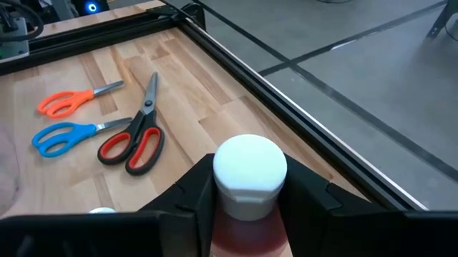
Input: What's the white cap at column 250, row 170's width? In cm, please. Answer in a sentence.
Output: The span of the white cap at column 250, row 170 from edge to edge is 2.6 cm.
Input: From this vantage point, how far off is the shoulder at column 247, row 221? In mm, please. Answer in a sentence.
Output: From the lens, the shoulder at column 247, row 221 is about 94 mm away.
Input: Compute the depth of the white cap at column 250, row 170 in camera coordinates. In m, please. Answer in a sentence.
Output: The white cap at column 250, row 170 is at a depth of 0.087 m.
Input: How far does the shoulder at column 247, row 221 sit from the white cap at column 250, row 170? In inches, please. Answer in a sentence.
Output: A straight line from the white cap at column 250, row 170 to the shoulder at column 247, row 221 would be 0.9 in long.
